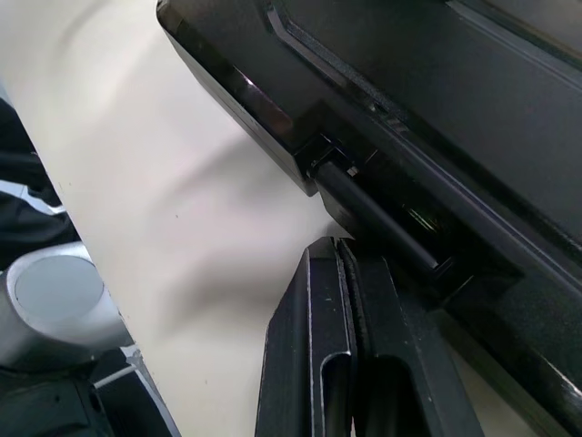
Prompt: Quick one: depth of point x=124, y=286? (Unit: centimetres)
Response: 12.0 cm

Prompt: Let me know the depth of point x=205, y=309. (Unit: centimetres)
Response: 11.0 cm

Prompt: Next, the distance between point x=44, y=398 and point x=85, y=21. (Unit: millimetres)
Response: 234 mm

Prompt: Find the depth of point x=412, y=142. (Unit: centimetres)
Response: 7.0 cm

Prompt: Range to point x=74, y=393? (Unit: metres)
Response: 0.251 m

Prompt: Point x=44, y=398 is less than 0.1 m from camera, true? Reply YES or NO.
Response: NO

